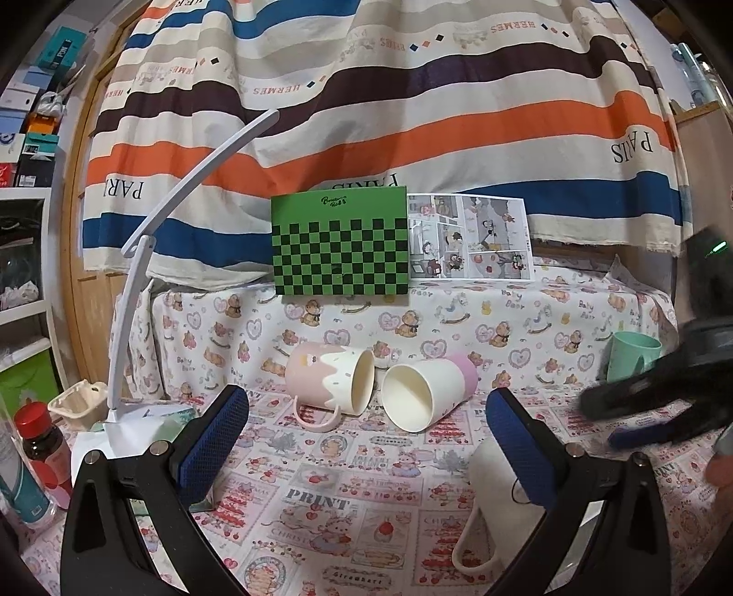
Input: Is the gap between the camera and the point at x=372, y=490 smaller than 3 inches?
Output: no
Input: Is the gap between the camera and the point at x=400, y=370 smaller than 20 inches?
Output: yes
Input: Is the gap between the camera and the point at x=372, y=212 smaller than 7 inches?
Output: no
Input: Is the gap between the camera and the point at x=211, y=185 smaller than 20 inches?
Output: yes
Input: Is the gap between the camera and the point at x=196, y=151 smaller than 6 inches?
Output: no
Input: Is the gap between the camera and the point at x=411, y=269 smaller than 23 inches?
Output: yes
